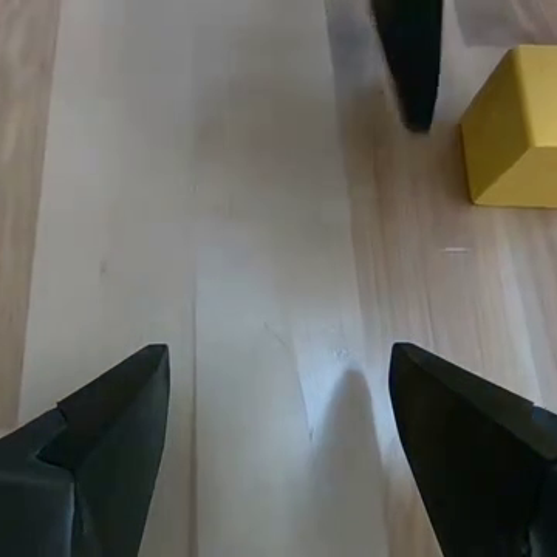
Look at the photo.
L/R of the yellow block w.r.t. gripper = right
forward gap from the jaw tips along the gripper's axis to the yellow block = 3 cm
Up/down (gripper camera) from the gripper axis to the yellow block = up
